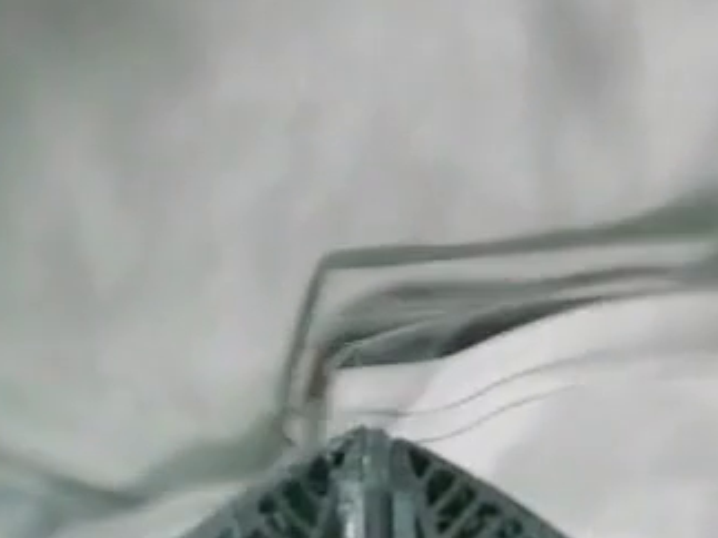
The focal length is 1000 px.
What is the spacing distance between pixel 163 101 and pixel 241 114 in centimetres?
1.7

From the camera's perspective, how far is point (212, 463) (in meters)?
0.242

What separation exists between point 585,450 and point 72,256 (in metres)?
0.129

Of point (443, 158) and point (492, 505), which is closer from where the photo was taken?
point (492, 505)

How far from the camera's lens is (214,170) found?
0.234m

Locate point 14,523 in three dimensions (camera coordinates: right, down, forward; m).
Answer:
(-0.081, 0.061, 0.245)

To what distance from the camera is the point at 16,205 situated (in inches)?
9.34

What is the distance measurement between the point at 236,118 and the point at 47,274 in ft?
0.185

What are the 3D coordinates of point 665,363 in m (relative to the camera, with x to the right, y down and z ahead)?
(0.073, 0.022, 0.233)

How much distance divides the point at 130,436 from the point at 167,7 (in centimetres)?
9.9

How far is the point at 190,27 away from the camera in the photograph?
0.759 feet

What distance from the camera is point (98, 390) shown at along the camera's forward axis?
0.241 metres

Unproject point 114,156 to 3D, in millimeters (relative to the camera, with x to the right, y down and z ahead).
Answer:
(-55, -25, 235)

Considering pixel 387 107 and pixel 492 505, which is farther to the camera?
pixel 387 107

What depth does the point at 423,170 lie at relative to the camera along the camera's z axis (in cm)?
23.2

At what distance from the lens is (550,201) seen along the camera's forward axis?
23.1 cm

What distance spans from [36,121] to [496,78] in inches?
4.09

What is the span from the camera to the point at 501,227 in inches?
9.15

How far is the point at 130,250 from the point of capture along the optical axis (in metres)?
0.237
